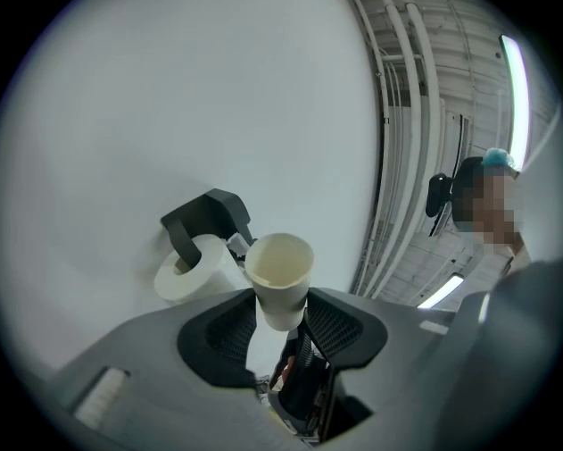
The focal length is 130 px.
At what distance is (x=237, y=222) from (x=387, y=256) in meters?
2.206

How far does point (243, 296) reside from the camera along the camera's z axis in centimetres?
8.2

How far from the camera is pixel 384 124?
853mm

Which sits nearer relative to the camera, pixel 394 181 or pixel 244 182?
pixel 244 182

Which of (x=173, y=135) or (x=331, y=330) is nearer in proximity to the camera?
(x=331, y=330)

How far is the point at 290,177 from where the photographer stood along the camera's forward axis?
349mm

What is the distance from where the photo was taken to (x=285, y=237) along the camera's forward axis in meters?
0.087

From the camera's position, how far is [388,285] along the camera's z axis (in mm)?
2314

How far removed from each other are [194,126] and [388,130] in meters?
1.479

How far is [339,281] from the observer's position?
4.331 feet

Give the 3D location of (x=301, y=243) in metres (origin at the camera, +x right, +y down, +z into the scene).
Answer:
(0.013, 0.012, 0.086)

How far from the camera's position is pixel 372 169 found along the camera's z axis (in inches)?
41.53

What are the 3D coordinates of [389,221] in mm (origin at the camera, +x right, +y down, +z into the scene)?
(1398, -46, 1469)

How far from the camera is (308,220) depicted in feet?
1.556

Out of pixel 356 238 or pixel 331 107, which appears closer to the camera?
pixel 331 107

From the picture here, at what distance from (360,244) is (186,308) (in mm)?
1795

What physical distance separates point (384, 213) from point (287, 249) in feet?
6.277

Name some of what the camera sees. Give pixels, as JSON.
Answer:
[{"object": "white roll", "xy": [190, 266]}, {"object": "cream roll", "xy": [278, 275]}]
